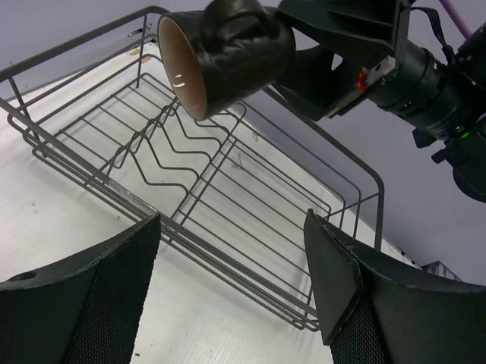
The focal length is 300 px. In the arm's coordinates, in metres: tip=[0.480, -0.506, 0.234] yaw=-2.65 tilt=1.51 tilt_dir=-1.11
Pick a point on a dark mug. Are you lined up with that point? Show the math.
Dark mug: at (223, 51)
Spot straight below the gripper: (142, 322)
Error right in the image ≈ -0.026 m, after correcting for the viewing angle (in raw pixels, the point is right of the landing spot)
Error up in the image ≈ 0.091 m
Image right, in the arm's axes = (cos(yaw), sin(yaw)) = (cos(-2.65), sin(-2.65)) = (-0.882, -0.472)
Image up, in the arm's axes = (-sin(yaw), cos(yaw)) = (0.472, -0.882)
Move = error right × image right + error up × image up = -0.026 × (-0.882, -0.472) + 0.091 × (0.472, -0.882) = (0.066, -0.068) m
Goal = tip + move = (0.480, -0.506) + (0.066, -0.068) = (0.546, -0.574) m
Length of the move = √(0.066² + (-0.068)²) = 0.095 m
Lined up (within 0.02 m)? 0.095 ≥ 0.02, so no
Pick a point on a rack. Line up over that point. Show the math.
Rack: at (231, 196)
Spot straight below the gripper: (142, 322)
Error right in the image ≈ 0.088 m
Error up in the image ≈ 0.174 m
Image right, in the arm's axes = (cos(yaw), sin(yaw)) = (cos(-2.65), sin(-2.65)) = (-0.882, -0.472)
Image up, in the arm's axes = (-sin(yaw), cos(yaw)) = (0.472, -0.882)
Move = error right × image right + error up × image up = 0.088 × (-0.882, -0.472) + 0.174 × (0.472, -0.882) = (0.005, -0.195) m
Goal = tip + move = (0.480, -0.506) + (0.005, -0.195) = (0.485, -0.701) m
Length of the move = √(0.005² + (-0.195)²) = 0.195 m
Lined up before the move (within 0.02 m)? 0.195 ≥ 0.02, so no
